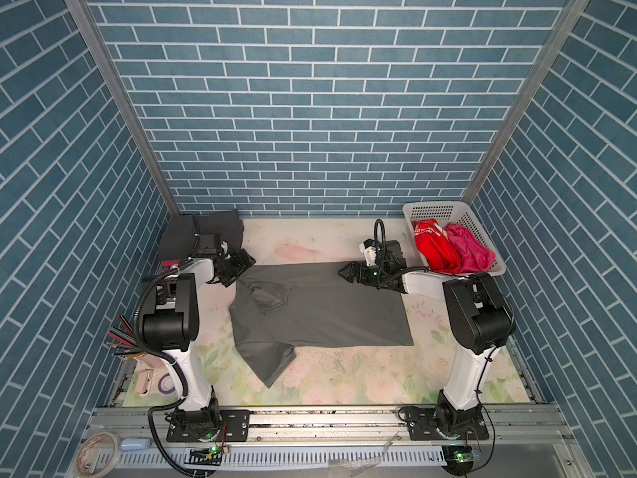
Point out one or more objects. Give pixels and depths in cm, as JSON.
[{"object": "roll of clear tape", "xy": [98, 453], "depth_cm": 71.7}, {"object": "aluminium base rail", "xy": [100, 426], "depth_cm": 76.1}]
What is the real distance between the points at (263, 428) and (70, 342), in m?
0.514
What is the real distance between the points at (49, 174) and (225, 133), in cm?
49.3
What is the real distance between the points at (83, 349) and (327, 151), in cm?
91.2
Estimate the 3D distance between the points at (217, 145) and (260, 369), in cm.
74.0
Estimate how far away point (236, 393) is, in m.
0.805
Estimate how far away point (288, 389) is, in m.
0.815
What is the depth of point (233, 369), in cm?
84.8
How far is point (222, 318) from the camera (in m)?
0.949
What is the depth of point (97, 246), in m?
0.787
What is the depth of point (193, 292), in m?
0.558
